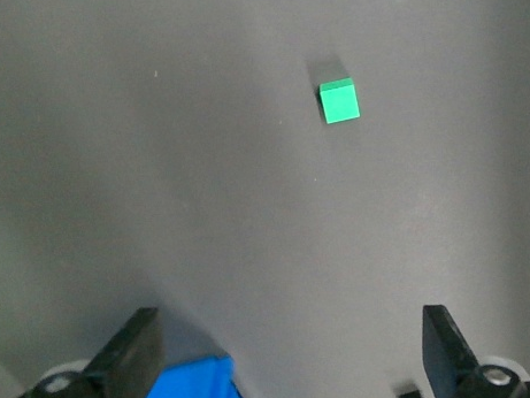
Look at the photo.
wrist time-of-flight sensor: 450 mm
You're looking through the wrist camera. How would you move to aim straight at the green cube located at [340, 100]?
right: 3 cm, then up: 10 cm
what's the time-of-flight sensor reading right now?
it's reading 450 mm.
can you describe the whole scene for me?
a small green cube sits on a plain grey surface, casting a soft shadow. two dark gripper fingers poke in from the bottom corners, and there's a bright blue object by the left one. a small dark thing is also partly visible near the right finger.
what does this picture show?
it's a robot gripper's view of a grey surface with a green cube and part of a blue object on it.
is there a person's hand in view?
no, there's no hand in view.
